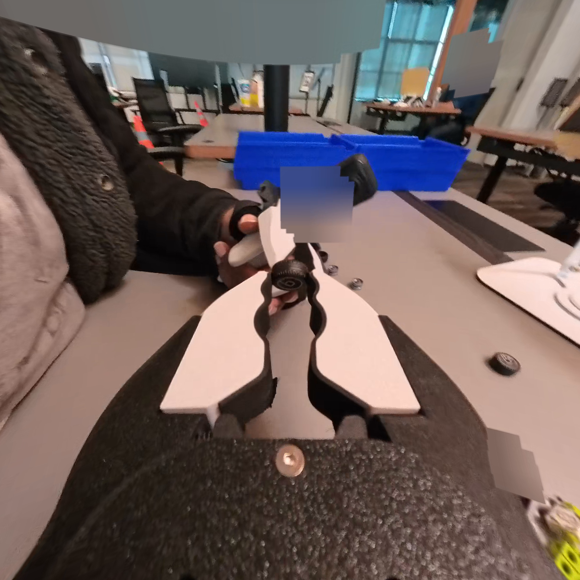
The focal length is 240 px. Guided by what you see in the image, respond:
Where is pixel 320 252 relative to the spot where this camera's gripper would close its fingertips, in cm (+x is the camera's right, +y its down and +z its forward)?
(4.5, -4.8, 22.1)

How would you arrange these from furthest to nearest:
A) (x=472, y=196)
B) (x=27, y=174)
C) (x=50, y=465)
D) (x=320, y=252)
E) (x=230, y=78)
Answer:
(x=230, y=78) > (x=472, y=196) > (x=320, y=252) > (x=27, y=174) > (x=50, y=465)

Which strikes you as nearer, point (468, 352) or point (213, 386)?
point (213, 386)

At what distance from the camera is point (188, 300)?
286 mm

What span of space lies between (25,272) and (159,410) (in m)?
0.19

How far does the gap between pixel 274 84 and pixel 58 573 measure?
1.03 metres

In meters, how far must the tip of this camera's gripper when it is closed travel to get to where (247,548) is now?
0.12

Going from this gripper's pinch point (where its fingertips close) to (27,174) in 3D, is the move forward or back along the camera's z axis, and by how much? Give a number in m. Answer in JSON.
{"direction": "forward", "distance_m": 0.035}

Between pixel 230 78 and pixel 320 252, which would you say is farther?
pixel 230 78

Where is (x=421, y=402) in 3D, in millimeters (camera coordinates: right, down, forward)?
(35, 30, 64)

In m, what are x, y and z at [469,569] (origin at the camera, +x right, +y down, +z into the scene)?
(0.028, 0.043, 0.037)

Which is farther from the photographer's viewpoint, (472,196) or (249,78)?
(249,78)

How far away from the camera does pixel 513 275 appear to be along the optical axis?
348mm

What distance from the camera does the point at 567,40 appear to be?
324.6 cm

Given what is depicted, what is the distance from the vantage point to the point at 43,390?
7.70 inches

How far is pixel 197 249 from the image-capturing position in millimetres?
301

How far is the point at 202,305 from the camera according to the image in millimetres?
281

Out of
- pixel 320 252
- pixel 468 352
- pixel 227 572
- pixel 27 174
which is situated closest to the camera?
pixel 227 572

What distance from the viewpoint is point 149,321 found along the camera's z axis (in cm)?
25.8

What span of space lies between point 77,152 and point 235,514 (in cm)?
27.8

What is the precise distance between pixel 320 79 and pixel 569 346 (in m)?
6.01

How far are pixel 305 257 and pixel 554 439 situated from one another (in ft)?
0.77

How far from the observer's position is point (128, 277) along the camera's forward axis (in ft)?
1.04

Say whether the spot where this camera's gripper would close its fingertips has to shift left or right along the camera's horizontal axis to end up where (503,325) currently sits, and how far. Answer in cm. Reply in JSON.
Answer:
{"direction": "right", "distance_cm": 24.3}

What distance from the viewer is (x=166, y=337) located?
243 millimetres

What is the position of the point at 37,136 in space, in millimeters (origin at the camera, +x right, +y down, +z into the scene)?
(-185, -112, 178)

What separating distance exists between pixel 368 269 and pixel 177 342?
0.31m
